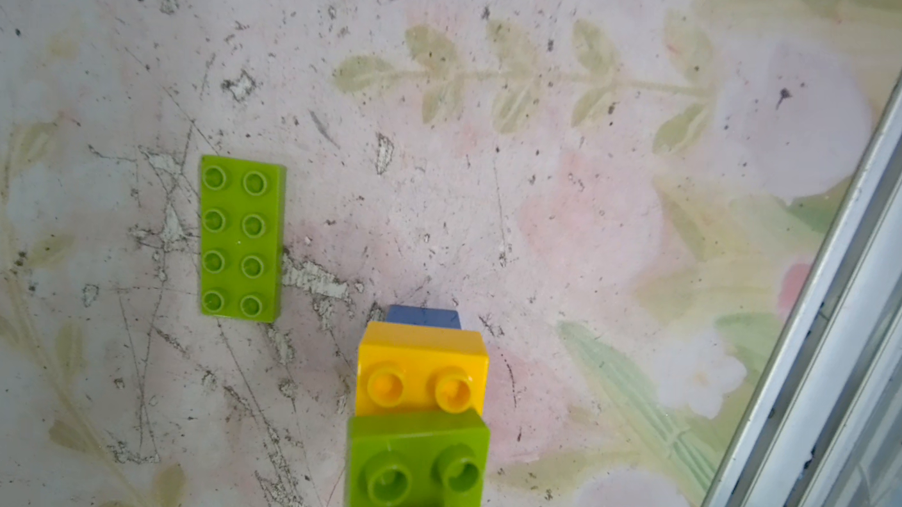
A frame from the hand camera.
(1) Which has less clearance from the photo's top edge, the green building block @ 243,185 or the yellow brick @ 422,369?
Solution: the green building block
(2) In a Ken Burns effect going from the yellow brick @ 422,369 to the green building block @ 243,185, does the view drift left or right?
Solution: left
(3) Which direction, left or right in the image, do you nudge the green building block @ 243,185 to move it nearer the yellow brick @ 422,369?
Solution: right
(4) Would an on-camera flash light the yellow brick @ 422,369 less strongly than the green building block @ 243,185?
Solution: no
